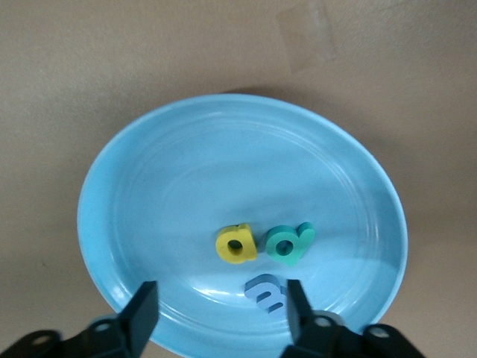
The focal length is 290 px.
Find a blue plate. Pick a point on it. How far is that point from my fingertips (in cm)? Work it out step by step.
Where the fingertips would meet: at (222, 291), depth ≈ 16.4 cm
Blue plate: at (204, 164), depth ≈ 17.2 cm
Forward = object depth - fingertip depth = 17.2 - 16.4 = 0.8 cm
Right of the fingertips ≈ -1.1 cm
Down from the fingertips ≈ -7.3 cm
Total distance = sqrt(forward^2 + right^2 + down^2) = sqrt(0.8^2 + (-1.1)^2 + (-7.3)^2) = 7.4 cm
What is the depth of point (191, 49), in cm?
15.3
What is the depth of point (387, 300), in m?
0.17
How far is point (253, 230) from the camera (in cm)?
18.8
